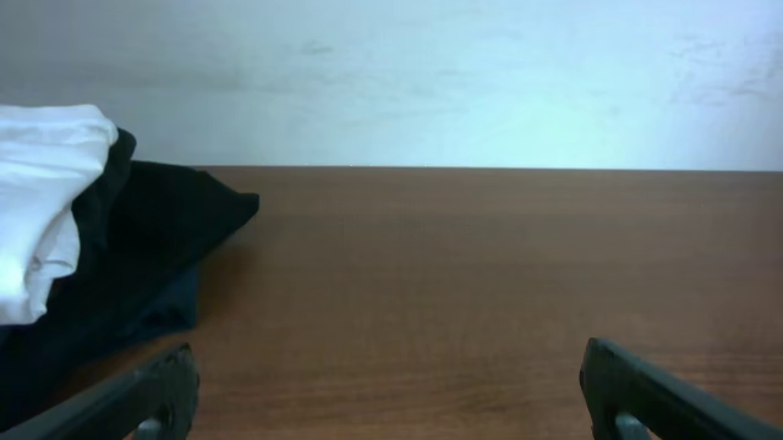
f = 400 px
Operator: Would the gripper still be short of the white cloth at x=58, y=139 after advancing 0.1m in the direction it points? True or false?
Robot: true
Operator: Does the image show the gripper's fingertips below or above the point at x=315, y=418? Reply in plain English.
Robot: The gripper's fingertips appear above the point at x=315, y=418 in the image.
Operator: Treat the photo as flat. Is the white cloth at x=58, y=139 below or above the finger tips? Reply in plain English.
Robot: In the photo, the white cloth at x=58, y=139 is above the finger tips.
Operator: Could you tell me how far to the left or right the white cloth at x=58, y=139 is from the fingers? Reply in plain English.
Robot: In the left-right direction, the white cloth at x=58, y=139 is displaced from the claw by 268mm left.
